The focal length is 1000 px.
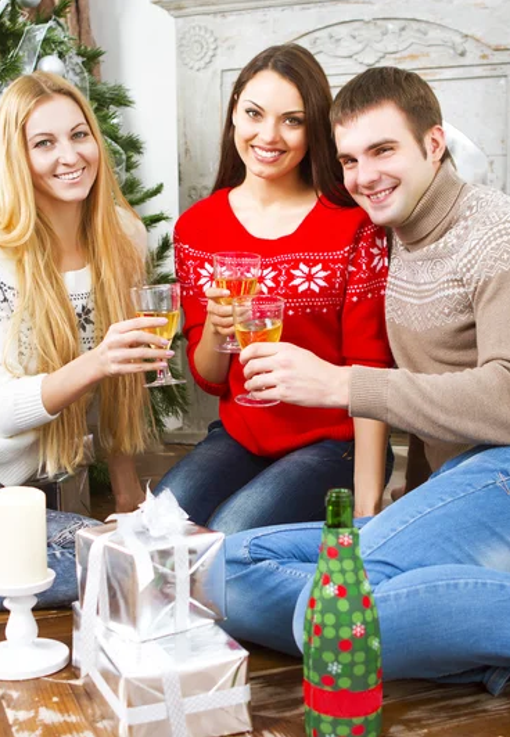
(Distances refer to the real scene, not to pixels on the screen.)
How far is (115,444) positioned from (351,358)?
2.01 feet

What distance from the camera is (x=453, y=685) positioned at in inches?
66.2

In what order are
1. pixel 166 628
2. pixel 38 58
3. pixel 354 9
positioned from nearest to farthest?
pixel 166 628, pixel 38 58, pixel 354 9

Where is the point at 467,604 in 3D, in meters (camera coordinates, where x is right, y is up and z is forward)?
(0.33, -0.36, 1.54)

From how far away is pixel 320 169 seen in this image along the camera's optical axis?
2.30m

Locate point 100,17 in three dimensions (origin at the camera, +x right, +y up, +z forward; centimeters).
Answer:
(-73, 166, 473)

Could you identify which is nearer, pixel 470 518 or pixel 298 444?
pixel 470 518

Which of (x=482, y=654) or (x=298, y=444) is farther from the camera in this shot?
(x=298, y=444)

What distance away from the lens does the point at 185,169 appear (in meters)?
4.27

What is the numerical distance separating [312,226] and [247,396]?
55 cm

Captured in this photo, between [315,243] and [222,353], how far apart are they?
1.09 ft

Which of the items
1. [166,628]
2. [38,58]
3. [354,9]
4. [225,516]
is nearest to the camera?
[166,628]

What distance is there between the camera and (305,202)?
2.36 meters

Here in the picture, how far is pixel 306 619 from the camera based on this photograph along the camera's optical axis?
4.52 feet

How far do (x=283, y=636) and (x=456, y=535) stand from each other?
0.37 meters

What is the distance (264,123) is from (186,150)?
2083 millimetres

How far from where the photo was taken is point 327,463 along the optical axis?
222 cm

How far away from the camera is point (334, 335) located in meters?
2.32

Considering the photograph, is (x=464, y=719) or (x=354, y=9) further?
(x=354, y=9)

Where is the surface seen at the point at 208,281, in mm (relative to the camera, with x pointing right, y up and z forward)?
(-110, 206, 2378)

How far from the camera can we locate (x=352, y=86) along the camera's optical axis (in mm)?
1979

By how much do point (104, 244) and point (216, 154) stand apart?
1.98 m

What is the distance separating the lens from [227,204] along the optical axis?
7.93ft
